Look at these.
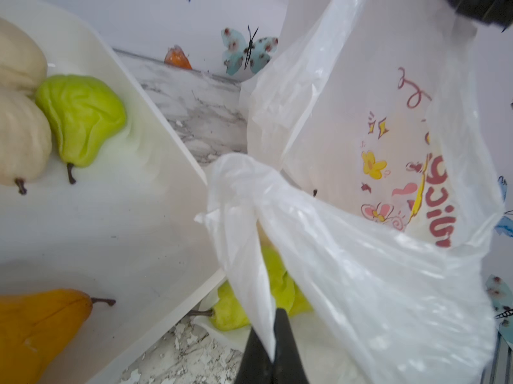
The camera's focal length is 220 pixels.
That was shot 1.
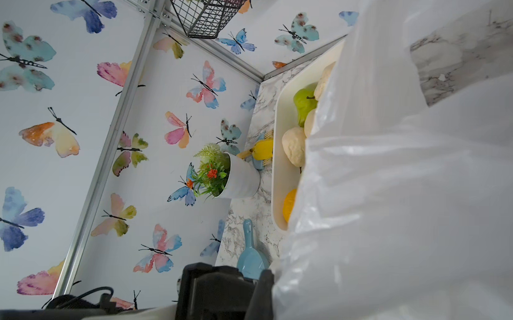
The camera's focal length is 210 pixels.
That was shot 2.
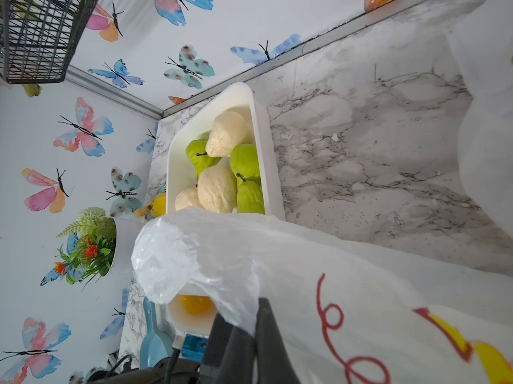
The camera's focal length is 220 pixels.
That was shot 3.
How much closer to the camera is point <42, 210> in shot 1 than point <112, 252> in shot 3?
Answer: 0.246 meters
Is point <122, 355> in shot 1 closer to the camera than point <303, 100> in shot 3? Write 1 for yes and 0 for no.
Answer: 1
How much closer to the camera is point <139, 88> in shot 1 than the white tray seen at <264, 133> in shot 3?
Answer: 0.082 meters
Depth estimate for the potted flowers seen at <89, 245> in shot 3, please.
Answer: About 0.441 meters
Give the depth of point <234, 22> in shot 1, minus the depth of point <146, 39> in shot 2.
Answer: -0.190 meters
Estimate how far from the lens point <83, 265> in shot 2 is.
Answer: About 0.609 meters
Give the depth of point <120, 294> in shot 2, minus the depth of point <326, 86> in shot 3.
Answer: 0.325 meters
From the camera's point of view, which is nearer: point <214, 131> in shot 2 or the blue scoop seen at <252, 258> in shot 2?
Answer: The blue scoop seen at <252, 258> in shot 2
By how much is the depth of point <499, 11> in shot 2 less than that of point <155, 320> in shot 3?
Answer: 0.208 meters
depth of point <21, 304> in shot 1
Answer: About 0.138 meters
